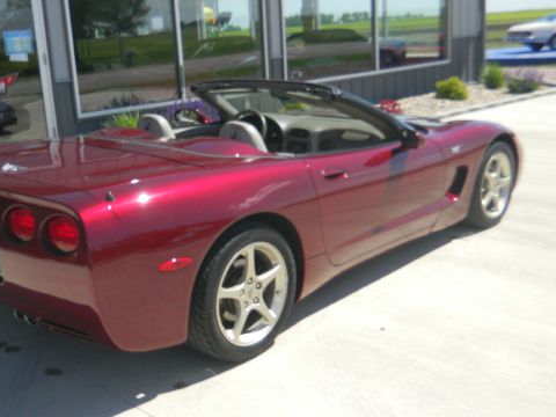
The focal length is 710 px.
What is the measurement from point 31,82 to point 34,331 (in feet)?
15.7

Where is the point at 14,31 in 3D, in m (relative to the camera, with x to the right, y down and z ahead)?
(-2.88, -1.93, 7.58)

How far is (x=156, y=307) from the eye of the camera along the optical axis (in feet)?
9.37

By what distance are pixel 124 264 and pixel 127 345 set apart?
13.8 inches

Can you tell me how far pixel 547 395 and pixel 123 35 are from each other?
7.10 metres

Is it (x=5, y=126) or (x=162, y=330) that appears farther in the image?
(x=5, y=126)

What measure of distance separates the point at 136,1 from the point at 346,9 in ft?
15.2

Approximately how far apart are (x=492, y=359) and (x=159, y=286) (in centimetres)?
162

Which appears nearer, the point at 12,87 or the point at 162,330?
the point at 162,330

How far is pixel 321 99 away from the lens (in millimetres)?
3930

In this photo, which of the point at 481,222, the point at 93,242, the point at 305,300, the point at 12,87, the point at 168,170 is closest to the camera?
the point at 93,242

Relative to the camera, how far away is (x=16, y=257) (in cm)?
286

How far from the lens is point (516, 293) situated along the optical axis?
4.14 meters

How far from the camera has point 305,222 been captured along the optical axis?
352 cm

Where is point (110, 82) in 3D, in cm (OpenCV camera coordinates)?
(-207, -156, 863)

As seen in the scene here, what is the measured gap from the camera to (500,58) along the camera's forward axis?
23.6 m

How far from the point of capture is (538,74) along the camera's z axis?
1514cm

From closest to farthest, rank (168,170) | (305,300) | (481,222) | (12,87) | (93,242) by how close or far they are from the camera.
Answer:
(93,242) → (168,170) → (305,300) → (481,222) → (12,87)

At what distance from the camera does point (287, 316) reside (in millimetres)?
3529

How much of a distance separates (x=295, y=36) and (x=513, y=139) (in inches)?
247

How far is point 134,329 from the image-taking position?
2.82m

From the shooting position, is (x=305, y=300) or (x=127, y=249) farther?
(x=305, y=300)

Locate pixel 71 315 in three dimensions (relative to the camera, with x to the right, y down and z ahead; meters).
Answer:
(-0.83, 0.43, 2.78)
